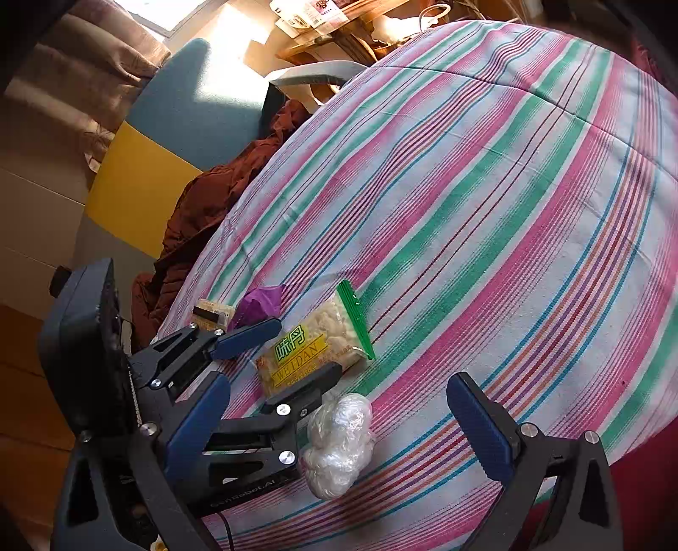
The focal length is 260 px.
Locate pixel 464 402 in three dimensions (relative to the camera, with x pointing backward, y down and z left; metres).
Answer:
(-0.091, 0.043, -0.051)

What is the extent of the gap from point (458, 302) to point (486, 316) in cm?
2.0

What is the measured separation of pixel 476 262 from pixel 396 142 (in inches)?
5.61

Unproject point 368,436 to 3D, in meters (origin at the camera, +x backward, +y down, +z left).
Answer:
(-0.134, 0.081, -0.018)

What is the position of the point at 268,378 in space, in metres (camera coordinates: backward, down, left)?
(-0.195, 0.065, 0.055)

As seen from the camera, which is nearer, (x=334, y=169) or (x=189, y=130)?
(x=334, y=169)

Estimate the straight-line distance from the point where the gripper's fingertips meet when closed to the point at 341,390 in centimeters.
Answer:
5.6

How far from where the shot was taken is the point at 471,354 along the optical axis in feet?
0.435

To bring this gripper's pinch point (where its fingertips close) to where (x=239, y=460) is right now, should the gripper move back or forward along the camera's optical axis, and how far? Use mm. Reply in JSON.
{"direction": "back", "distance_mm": 30}

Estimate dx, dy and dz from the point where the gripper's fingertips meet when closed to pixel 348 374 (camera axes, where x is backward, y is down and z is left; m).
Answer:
(-0.047, 0.018, -0.006)

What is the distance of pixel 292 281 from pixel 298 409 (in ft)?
0.434

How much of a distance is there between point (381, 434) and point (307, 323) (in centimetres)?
9.3

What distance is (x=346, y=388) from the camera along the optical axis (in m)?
0.174

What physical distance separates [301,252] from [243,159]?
421 mm

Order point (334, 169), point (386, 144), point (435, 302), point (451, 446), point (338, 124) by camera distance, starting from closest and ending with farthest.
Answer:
point (451, 446) < point (435, 302) < point (386, 144) < point (334, 169) < point (338, 124)

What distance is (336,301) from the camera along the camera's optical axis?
183 mm

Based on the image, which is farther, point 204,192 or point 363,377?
point 204,192

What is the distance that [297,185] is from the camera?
27.9cm

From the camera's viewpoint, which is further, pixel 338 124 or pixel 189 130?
pixel 189 130

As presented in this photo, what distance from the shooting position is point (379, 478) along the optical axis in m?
0.137

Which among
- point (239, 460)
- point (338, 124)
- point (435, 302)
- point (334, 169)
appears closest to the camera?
point (239, 460)

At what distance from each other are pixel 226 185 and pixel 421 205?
1.391 ft

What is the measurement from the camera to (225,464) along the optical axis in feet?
0.314

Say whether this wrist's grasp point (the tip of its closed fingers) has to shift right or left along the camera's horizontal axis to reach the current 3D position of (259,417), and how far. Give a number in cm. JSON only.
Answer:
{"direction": "left", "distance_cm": 4.2}

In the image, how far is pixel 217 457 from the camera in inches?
3.83

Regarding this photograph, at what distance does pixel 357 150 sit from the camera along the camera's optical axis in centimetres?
23.8

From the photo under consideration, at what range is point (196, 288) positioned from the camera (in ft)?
1.174
